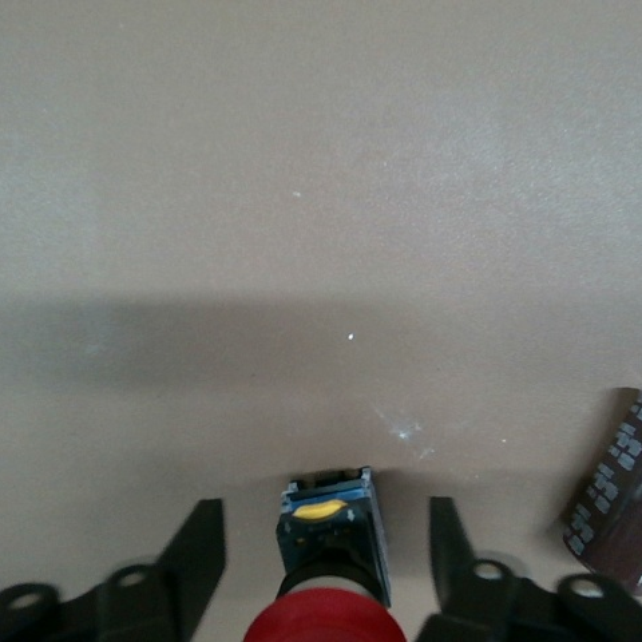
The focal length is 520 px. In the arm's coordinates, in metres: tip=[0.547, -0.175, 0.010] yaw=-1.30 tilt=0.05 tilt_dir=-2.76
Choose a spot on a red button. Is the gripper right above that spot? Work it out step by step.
Red button: at (323, 618)
Spot straight below the gripper: (327, 522)
Offset right in the image ≈ 0.003 m
Offset up in the image ≈ 0.010 m, after correcting for the viewing angle (in raw pixels, the point is below the landing spot)
Image right, in the arm's axes = (cos(yaw), sin(yaw)) = (cos(-1.30), sin(-1.30)) = (0.267, -0.964)
Image up, in the arm's axes = (-sin(yaw), cos(yaw)) = (0.964, 0.267)
Move = offset right × image right + offset up × image up = 0.003 × (0.267, -0.964) + 0.010 × (0.964, 0.267) = (0.010, 0.000) m
Target = tip + move = (0.547, -0.175) + (0.010, 0.000) = (0.557, -0.175) m
Length of the move = √(0.010² + 0.000²) = 0.010 m
Lined up (within 0.02 m)? 0.010 < 0.02, so yes
